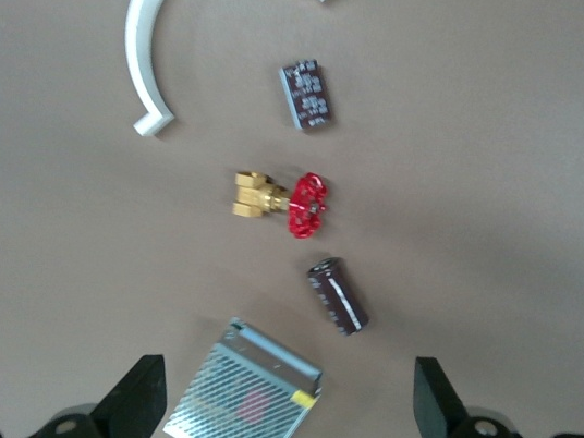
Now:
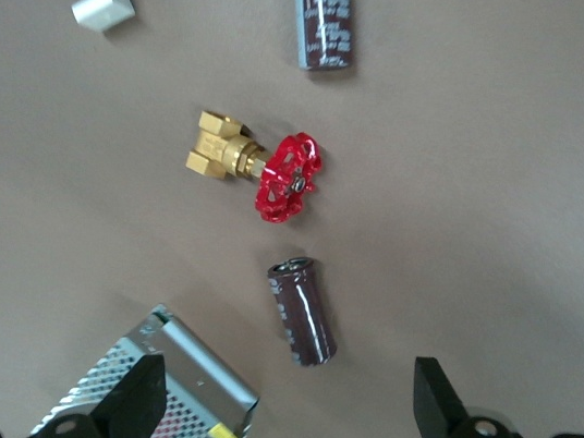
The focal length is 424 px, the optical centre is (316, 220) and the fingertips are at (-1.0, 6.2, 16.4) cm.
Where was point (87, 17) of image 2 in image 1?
[147, 131]
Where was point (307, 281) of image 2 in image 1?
[336, 274]
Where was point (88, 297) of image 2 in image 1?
[180, 323]
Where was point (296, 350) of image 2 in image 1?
[340, 324]
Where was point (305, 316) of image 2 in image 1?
[340, 300]
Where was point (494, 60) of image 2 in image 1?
[429, 90]
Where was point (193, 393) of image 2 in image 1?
[274, 374]
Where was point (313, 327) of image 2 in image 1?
[348, 306]
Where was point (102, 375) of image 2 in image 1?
[206, 375]
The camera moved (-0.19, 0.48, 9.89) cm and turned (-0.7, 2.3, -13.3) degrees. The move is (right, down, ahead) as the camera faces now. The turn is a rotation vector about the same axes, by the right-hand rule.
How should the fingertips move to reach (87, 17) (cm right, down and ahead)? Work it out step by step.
Same point in image 1: (147, 131)
Lens distortion: small
With the camera's turn undone = (147, 131) rotated by (0.7, -2.3, 13.3) degrees = (153, 85)
Parallax in y = 85 − 17 = 68 px
Pixels from centre = 85 − 220 = -135 px
Depth = (focal length × move down − pixels from centre × move ahead) ÷ parallax = (424 × 0.48 − (-135) × 9.89) ÷ 68 = (203.52 − (-1335.15)) ÷ 68 = 1538.67 ÷ 68 = 22.6 cm
Right of the camera = (x − centre x) × depth ÷ focal length = (87 − 316) × 22.6 ÷ 424 = -12.2 cm
Down from the camera = (y − centre y) × depth ÷ focal length = (17 − 220) × 22.6 ÷ 424 = -10.8 cm
Offset = (right, down, depth) − fingertips = (-12.2, -10.8, 22.6) − (-1.0, 6.2, 16.4) = (-11.2, -17.0, 6.2) cm
Between the fingers? no
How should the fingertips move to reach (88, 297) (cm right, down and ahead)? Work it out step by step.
Same point in image 1: (180, 323)
Lens distortion: small
With the camera's turn undone = (180, 323) rotated by (0.7, -2.3, 13.3) degrees = (142, 283)
Parallax in x = 142 − 88 = 54 px
Pixels from centre = 142 − 316 = -174 px
Depth = (focal length × move right − pixels from centre × move ahead) ÷ parallax = (424 × (-0.19) − (-174) × 9.89) ÷ 54 = (-80.56 − (-1720.86)) ÷ 54 = 1640.3 ÷ 54 = 30.4 cm
Right of the camera ≈ -16.5 cm
Down from the camera ≈ 5.6 cm
Offset = (right, down, depth) − fingertips = (-16.5, 5.6, 30.4) − (-1.0, 6.2, 16.4) = (-15.5, -0.6, 14.0) cm
Between the fingers? no
